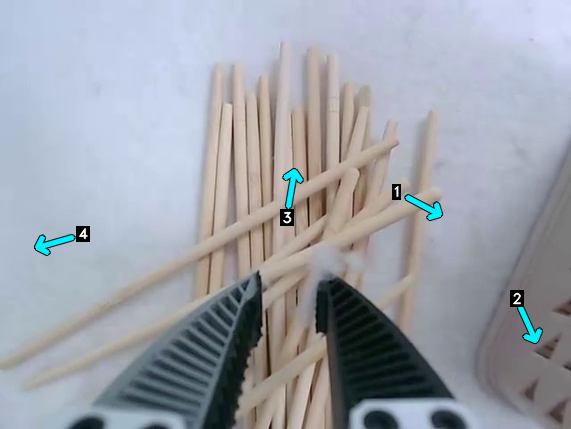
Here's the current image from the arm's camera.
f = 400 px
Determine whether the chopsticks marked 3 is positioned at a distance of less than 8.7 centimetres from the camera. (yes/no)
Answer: no
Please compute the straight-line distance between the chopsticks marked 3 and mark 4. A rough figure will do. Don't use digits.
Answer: twelve centimetres
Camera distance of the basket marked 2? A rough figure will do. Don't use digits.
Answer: fifteen centimetres
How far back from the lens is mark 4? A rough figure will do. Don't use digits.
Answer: eighteen centimetres
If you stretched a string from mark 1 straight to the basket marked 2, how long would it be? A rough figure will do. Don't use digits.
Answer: six centimetres
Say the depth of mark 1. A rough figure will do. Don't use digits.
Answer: seventeen centimetres
